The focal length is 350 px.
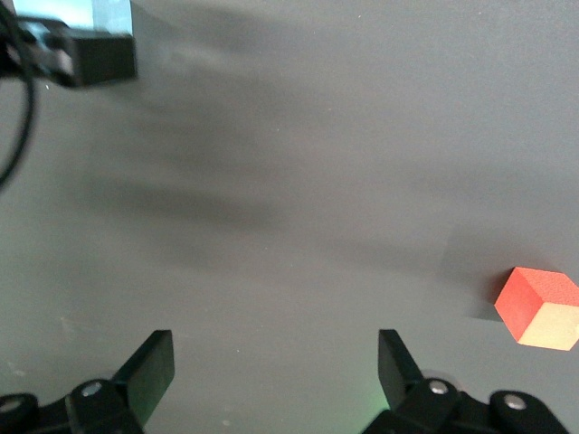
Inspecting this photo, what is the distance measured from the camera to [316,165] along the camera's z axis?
35.8 cm

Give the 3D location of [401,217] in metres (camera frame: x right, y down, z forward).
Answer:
(0.119, -0.001, 0.382)

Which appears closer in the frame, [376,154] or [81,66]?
[81,66]

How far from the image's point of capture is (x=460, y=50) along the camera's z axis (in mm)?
301

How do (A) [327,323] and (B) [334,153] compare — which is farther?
(A) [327,323]

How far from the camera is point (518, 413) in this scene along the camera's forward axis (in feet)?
0.297

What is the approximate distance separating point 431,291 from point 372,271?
0.267 feet

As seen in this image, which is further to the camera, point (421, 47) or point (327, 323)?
point (327, 323)

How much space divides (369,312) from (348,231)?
0.413 ft

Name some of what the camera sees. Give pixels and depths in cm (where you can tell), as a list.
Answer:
- orange block [537,306]: 36.5 cm
- blue block [69,10]

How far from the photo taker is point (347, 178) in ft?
1.191

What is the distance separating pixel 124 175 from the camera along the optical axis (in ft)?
1.223

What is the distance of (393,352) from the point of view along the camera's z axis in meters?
0.126

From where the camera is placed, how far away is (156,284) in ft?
1.450

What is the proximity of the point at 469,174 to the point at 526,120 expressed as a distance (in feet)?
0.222

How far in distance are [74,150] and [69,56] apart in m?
0.150

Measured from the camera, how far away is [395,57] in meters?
0.306

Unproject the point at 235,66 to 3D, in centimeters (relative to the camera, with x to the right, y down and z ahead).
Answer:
(-5.1, -13.8, 31.6)
